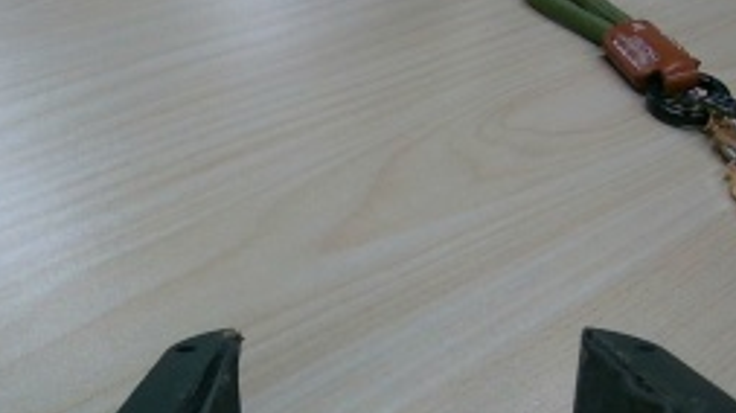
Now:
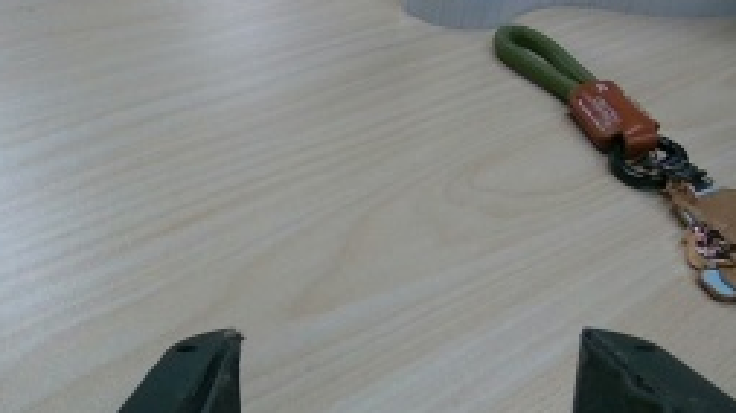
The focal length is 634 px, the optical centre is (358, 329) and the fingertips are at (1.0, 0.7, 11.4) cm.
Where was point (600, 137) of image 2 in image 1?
[637, 76]
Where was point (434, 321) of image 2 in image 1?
[471, 254]
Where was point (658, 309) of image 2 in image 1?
[703, 242]
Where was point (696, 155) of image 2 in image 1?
out of view
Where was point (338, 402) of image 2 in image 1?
[373, 332]
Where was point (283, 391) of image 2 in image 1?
[317, 321]
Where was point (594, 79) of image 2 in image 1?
[630, 19]
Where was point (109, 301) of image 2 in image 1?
[137, 237]
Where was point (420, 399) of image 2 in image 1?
[457, 329]
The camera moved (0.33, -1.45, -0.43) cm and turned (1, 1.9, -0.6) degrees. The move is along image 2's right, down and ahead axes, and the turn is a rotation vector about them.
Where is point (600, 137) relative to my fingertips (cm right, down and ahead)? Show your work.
Same point in image 1: (637, 76)
Lens distortion: small
Without the rotation = (637, 76) rotated by (-1, -1.9, 0.6) degrees = (613, 95)
Shift in y = 95 − 137 = -42 px
Pixels from centre = 95 − 329 = -234 px
Depth = (focal length × move down − pixels from centre × move ahead) ÷ shift = (634 × (-1.45) − (-234) × (-0.43)) ÷ (-42) = (-919.3 − 100.62) ÷ (-42) = -1019.92 ÷ (-42) = 24.3 cm
Right of the camera = (x − centre x) × depth ÷ focal length = (600 − 358) × 24.3 ÷ 634 = 9.3 cm
Down from the camera = (y − centre y) × depth ÷ focal length = (137 − 329) × 24.3 ÷ 634 = -7.4 cm
From the fingertips = (right, down, depth) − fingertips = (9.3, -7.4, 24.3) − (1.0, 0.7, 11.4) = (8.3, -8.1, 12.9) cm
Is that point where the fingertips would close? no
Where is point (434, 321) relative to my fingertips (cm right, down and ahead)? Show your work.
Same point in image 1: (471, 254)
Lens distortion: small
Without the rotation = (471, 254) rotated by (-1, -1.9, 0.6) degrees = (450, 267)
Shift in y = 267 − 321 = -54 px
Pixels from centre = 267 − 329 = -62 px
Depth = (focal length × move down − pixels from centre × move ahead) ÷ shift = (634 × (-1.45) − (-62) × (-0.43)) ÷ (-54) = (-919.3 − 26.66) ÷ (-54) = -945.96 ÷ (-54) = 17.5 cm
Right of the camera = (x − centre x) × depth ÷ focal length = (434 − 358) × 17.5 ÷ 634 = 2.1 cm
Down from the camera = (y − centre y) × depth ÷ focal length = (321 − 329) × 17.5 ÷ 634 = -0.2 cm
From the fingertips = (right, down, depth) − fingertips = (2.1, -0.2, 17.5) − (1.0, 0.7, 11.4) = (1.1, -0.9, 6.1) cm
Is that point where the fingertips would close? no
